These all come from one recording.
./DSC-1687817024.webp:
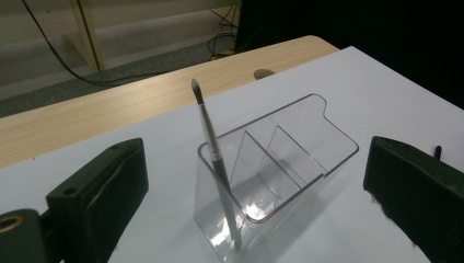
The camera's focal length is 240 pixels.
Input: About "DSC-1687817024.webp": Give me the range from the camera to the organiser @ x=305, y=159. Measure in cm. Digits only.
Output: 19.2
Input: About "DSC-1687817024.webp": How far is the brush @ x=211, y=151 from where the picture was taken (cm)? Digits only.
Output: 15.2
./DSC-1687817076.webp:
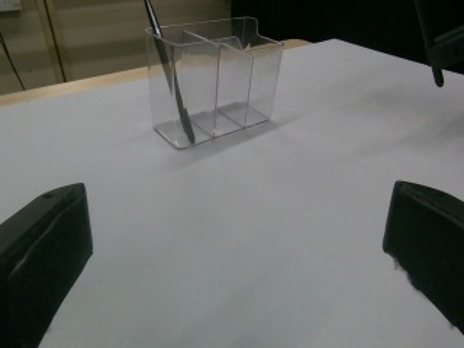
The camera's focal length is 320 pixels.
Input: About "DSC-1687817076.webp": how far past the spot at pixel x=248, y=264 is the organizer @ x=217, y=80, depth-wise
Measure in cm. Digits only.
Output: 7.7
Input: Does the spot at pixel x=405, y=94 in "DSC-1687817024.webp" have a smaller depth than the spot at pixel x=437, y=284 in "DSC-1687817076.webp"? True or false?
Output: false
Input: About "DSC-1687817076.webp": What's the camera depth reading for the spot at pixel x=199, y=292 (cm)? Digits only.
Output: 18.8
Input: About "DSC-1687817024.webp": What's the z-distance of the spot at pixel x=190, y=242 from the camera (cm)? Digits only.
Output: 20.8
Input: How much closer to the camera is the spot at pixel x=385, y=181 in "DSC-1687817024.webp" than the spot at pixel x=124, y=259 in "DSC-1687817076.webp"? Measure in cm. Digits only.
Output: 12.0
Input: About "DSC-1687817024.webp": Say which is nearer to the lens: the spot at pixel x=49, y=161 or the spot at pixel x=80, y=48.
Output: spot at pixel x=49, y=161
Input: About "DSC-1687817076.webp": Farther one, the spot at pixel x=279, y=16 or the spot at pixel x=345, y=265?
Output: spot at pixel x=279, y=16
